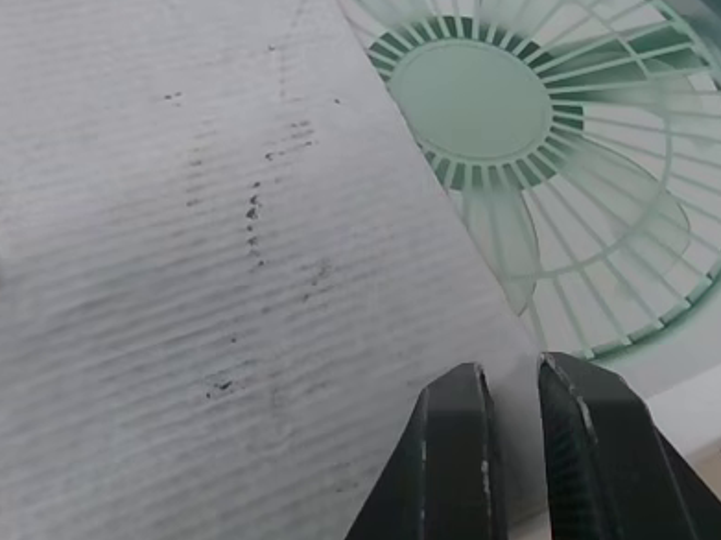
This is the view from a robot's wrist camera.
Please tell me the depth of the spot at pixel x=196, y=400 as seen from the camera.
It's roughly 3.9 inches from the lens.

For this image, determine the depth of the spot at pixel x=236, y=297.
4.2 inches from the camera.

Is it the spot at pixel x=222, y=457 or the spot at pixel x=434, y=78 that's closer to the camera?
The spot at pixel x=222, y=457 is closest.

1 inch: is the spot at pixel x=555, y=410 farther than that from the camera?
yep

please estimate depth for the spot at pixel x=32, y=155
I'd say 4.6 inches.

Please report the distance between the lens and the spot at pixel x=52, y=137.
I'd say 4.7 inches.

